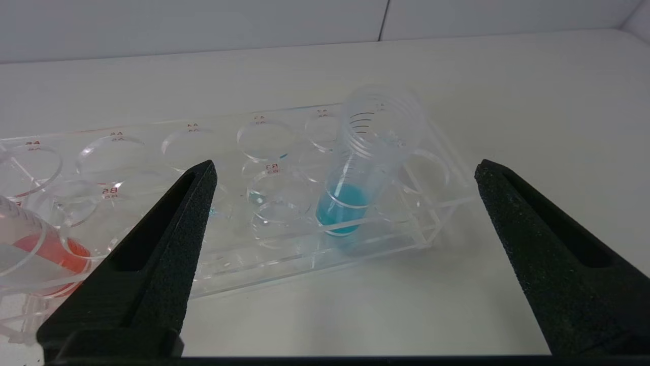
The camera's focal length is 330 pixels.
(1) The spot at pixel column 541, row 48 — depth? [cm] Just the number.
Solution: 43.2
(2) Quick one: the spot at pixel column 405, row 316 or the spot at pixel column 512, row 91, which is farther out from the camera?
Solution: spot at pixel column 512, row 91
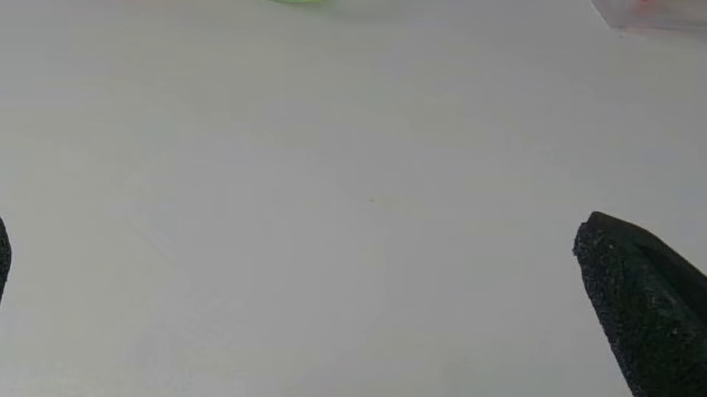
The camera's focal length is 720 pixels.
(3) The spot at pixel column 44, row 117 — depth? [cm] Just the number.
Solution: 34.3
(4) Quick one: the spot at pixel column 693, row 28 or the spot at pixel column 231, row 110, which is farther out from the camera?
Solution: spot at pixel column 693, row 28
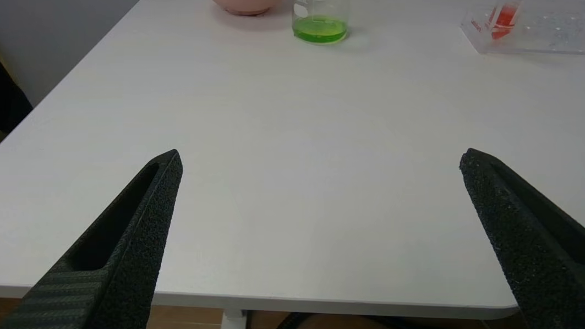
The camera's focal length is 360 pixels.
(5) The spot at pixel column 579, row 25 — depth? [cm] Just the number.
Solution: 49.3
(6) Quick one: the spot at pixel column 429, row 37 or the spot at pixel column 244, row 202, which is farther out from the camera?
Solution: spot at pixel column 429, row 37
